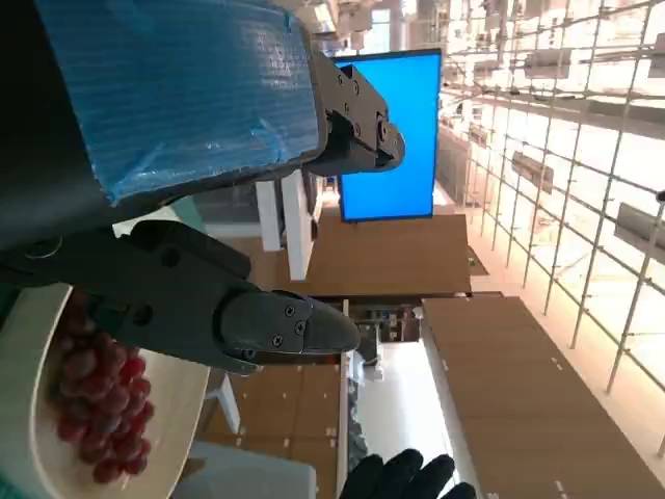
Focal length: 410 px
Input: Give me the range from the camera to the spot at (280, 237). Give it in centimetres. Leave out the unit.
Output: 157.0
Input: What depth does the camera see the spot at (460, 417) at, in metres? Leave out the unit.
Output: 2.342
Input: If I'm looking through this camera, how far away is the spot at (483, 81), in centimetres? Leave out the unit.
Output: 482.9
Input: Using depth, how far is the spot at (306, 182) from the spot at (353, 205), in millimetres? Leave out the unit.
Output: 241
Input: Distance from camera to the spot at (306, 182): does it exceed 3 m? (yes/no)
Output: No
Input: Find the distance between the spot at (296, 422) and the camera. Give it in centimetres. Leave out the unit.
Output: 238.2
